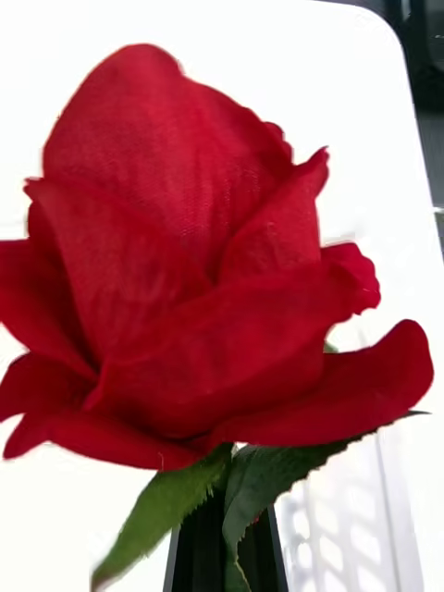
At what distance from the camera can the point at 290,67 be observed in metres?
0.334

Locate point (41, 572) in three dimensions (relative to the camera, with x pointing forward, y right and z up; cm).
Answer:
(23.0, -11.2, -17.6)

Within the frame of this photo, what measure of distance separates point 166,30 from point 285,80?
112mm

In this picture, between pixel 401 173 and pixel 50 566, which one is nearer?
pixel 50 566

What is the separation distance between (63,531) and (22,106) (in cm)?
30.1

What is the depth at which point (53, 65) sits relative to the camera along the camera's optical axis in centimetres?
27.8

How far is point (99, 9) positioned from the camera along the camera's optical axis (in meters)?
0.293

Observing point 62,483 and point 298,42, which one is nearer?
point 62,483

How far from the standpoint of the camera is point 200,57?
0.311 meters

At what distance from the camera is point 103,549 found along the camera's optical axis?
0.787 feet

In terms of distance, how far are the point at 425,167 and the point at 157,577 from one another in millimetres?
429

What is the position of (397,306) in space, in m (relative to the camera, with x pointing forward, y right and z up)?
(0.333, 0.165, -0.009)

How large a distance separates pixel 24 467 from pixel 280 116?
13.46 inches

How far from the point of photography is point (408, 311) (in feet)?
1.097

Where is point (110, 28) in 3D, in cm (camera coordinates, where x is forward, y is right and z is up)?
(29.3, -8.7, 22.0)

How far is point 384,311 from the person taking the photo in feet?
1.076

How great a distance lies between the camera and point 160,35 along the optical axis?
304 millimetres

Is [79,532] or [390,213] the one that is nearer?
[79,532]

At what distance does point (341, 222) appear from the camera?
32.8 centimetres

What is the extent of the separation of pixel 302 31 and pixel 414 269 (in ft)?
0.822
